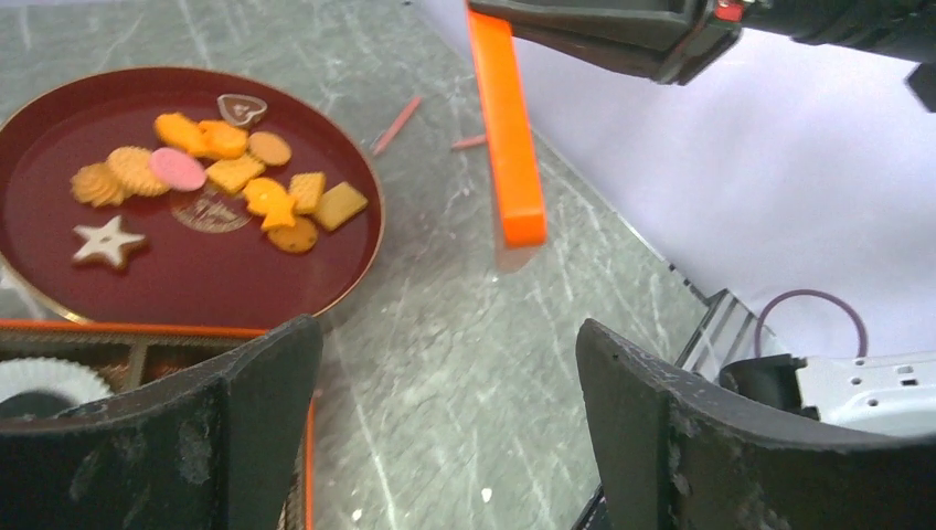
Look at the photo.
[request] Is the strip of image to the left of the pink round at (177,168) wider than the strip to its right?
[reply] No
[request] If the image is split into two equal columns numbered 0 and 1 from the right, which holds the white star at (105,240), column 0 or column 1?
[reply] Column 1
